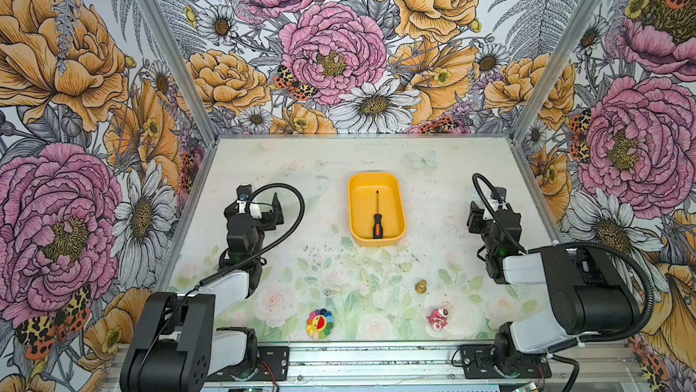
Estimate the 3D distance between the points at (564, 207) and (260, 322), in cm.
96.3
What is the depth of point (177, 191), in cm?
104.8
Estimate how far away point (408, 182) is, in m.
1.12
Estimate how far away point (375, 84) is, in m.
1.10
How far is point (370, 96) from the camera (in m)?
1.14
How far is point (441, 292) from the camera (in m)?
0.87
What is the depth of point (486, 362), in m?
0.75
